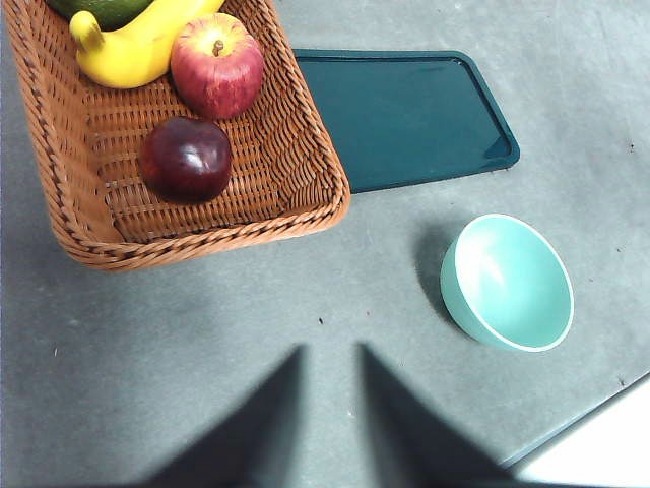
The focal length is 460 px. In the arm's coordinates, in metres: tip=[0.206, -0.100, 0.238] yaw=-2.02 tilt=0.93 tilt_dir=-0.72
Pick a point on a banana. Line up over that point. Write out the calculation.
Banana: pixel (137, 46)
Where the gripper would land: (223, 449)
Offset right in the image ≈ -0.100 m
Offset up in the image ≈ 0.254 m
Image right, in the arm's axes = (cos(yaw), sin(yaw)) = (cos(-2.02), sin(-2.02)) = (-0.434, -0.901)
Image up, in the arm's axes = (-sin(yaw), cos(yaw)) = (0.901, -0.434)
Move = offset right × image right + offset up × image up = -0.100 × (-0.434, -0.901) + 0.254 × (0.901, -0.434) = (0.272, -0.020) m
New position = tip + move = (0.206, -0.100) + (0.272, -0.020) = (0.478, -0.120) m
Distance to move = √(0.272² + (-0.020)²) = 0.273 m
Lined up already (within 0.02 m)? 0.273 ≥ 0.02, so no
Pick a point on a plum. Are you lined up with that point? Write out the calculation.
Plum: pixel (185, 159)
Where the gripper would land: (223, 449)
Offset right in the image ≈ -0.054 m
Offset up in the image ≈ 0.165 m
Image right, in the arm's axes = (cos(yaw), sin(yaw)) = (cos(-2.02), sin(-2.02)) = (-0.434, -0.901)
Image up, in the arm's axes = (-sin(yaw), cos(yaw)) = (0.901, -0.434)
Move = offset right × image right + offset up × image up = -0.054 × (-0.434, -0.901) + 0.165 × (0.901, -0.434) = (0.172, -0.023) m
New position = tip + move = (0.206, -0.100) + (0.172, -0.023) = (0.378, -0.123) m
Distance to move = √(0.172² + (-0.023)²) = 0.174 m
Lined up (within 0.02 m)? 0.174 ≥ 0.02, so no
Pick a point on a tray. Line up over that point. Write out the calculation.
Tray: pixel (401, 116)
Where the gripper would land: (223, 449)
Offset right in the image ≈ 0.147 m
Offset up in the image ≈ 0.328 m
Image right, in the arm's axes = (cos(yaw), sin(yaw)) = (cos(-2.02), sin(-2.02)) = (-0.434, -0.901)
Image up, in the arm's axes = (-sin(yaw), cos(yaw)) = (0.901, -0.434)
Move = offset right × image right + offset up × image up = 0.147 × (-0.434, -0.901) + 0.328 × (0.901, -0.434) = (0.232, -0.275) m
New position = tip + move = (0.206, -0.100) + (0.232, -0.275) = (0.438, -0.375) m
Distance to move = √(0.232² + (-0.275)²) = 0.360 m
Lined up already (within 0.02 m)? 0.360 ≥ 0.02, so no
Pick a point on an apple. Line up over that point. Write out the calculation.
Apple: pixel (218, 63)
Where the gripper would land: (223, 449)
Offset right in the image ≈ -0.043 m
Offset up in the image ≈ 0.247 m
Image right, in the arm's axes = (cos(yaw), sin(yaw)) = (cos(-2.02), sin(-2.02)) = (-0.434, -0.901)
Image up, in the arm's axes = (-sin(yaw), cos(yaw)) = (0.901, -0.434)
Move = offset right × image right + offset up × image up = -0.043 × (-0.434, -0.901) + 0.247 × (0.901, -0.434) = (0.241, -0.068) m
New position = tip + move = (0.206, -0.100) + (0.241, -0.068) = (0.447, -0.168) m
Distance to move = √(0.241² + (-0.068)²) = 0.250 m
Lined up already (within 0.02 m)? 0.250 ≥ 0.02, so no
